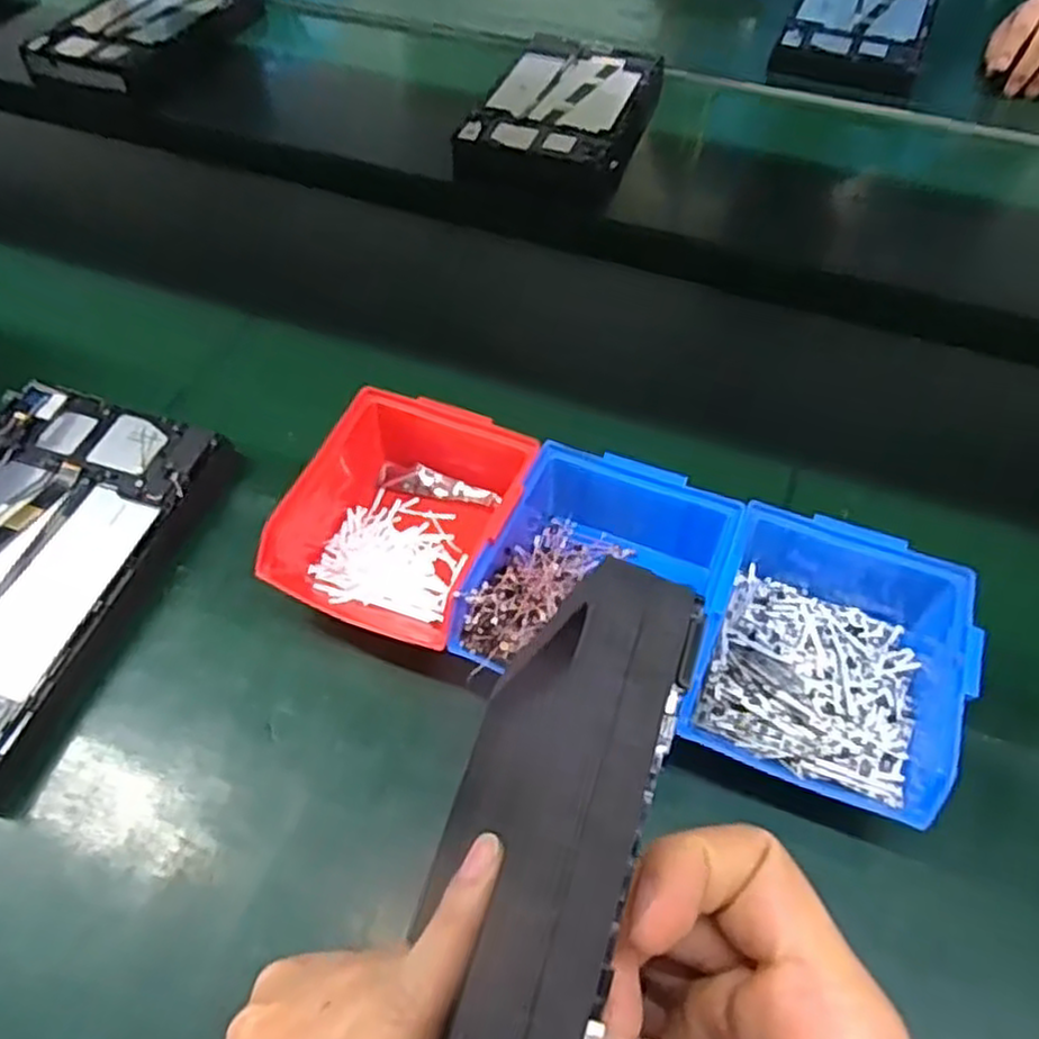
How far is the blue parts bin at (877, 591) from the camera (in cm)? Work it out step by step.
Endpoints: (713, 605), (978, 695)
Physical size ≈ 14.9 cm
Size in pixels = √((978 − 713)² + (695 − 605)²) = 280 px
Focal length ≈ 810 px
Depth = focal length × physical size ÷ size in pixels = 810 × 14.9 ÷ 280 = 43.1 cm
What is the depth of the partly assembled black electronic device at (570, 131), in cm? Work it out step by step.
Endpoints: (468, 115), (636, 150)
Physical size ≈ 17.6 cm
Size in pixels = √((636 − 468)² + (150 − 115)²) = 172 px
Depth = focal length × physical size ÷ size in pixels = 810 × 17.6 ÷ 172 = 82.9 cm
